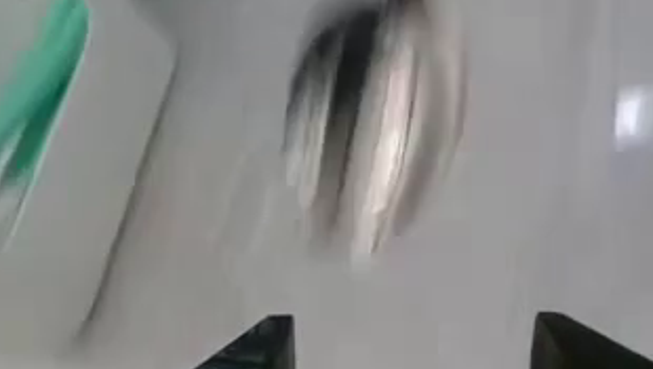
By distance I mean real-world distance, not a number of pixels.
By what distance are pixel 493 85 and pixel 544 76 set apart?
0.065 feet

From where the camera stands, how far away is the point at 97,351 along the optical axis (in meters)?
0.313

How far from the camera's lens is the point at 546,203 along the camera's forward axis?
9.31 inches

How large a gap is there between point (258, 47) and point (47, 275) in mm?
149

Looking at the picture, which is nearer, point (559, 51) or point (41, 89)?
point (559, 51)

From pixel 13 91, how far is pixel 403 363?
0.248 meters

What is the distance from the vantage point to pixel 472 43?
0.284 metres

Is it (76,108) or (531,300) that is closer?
(531,300)

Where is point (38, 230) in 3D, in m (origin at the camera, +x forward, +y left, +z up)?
(0.296, 0.124, -0.020)

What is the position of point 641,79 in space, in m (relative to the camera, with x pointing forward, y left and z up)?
(0.240, -0.111, 0.037)

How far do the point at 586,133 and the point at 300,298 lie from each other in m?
0.124

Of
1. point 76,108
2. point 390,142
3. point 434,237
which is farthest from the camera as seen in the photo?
point 76,108

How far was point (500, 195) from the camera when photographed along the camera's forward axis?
0.809 ft

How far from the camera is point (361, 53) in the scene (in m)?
0.314

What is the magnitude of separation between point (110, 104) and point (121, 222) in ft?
0.188

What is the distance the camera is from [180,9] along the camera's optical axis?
40.1cm

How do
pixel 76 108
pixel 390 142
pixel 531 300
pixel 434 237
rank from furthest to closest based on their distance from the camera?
pixel 76 108 → pixel 390 142 → pixel 434 237 → pixel 531 300

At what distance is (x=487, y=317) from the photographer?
22.8 cm

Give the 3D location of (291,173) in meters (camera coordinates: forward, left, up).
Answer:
(0.302, 0.015, 0.004)

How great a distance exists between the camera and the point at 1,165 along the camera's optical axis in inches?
13.97

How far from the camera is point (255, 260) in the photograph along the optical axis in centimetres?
29.0

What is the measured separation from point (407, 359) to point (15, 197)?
23.5cm

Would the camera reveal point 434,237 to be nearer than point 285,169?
Yes
